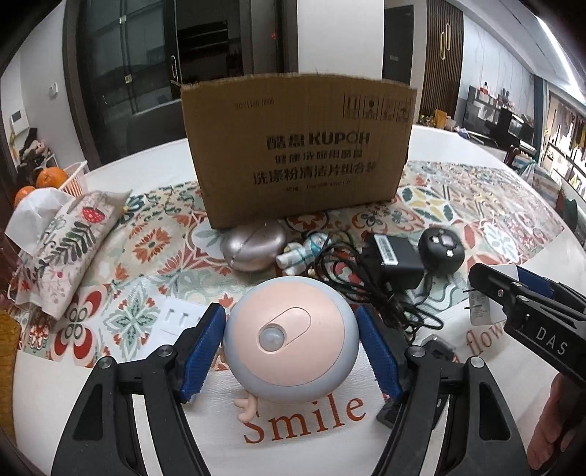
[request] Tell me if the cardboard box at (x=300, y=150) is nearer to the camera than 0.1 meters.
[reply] No
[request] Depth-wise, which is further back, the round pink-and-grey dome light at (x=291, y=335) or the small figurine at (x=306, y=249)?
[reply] The small figurine
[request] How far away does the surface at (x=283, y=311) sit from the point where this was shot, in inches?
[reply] 4.0 inches
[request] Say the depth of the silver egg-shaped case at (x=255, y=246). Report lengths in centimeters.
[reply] 18.6 centimeters
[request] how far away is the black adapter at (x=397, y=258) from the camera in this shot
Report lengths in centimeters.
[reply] 16.5 centimeters
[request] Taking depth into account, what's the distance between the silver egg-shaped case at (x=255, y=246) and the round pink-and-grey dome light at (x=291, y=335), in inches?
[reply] 4.1 inches
